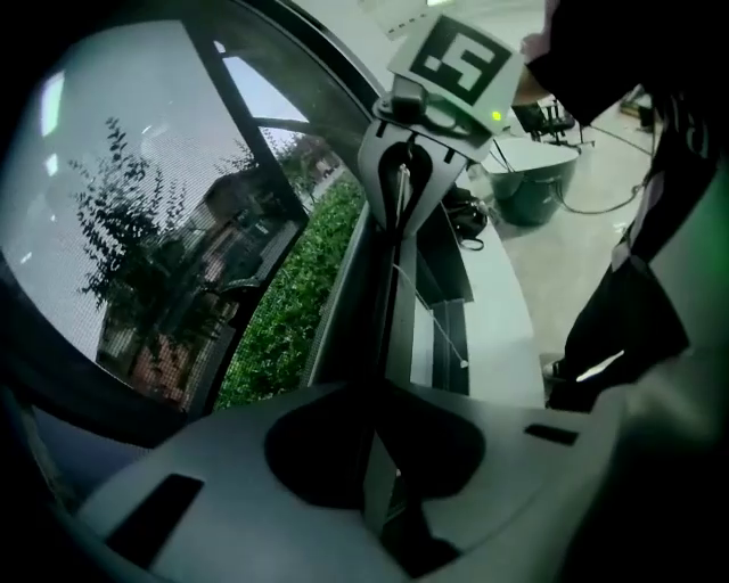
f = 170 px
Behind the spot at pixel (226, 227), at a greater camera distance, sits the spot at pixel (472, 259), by 55.2 centimetres.
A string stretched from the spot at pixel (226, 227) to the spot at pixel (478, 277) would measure 100.0 centimetres.
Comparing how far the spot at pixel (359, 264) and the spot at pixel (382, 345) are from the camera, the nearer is the spot at pixel (382, 345).
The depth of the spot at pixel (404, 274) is 15.8 centimetres.
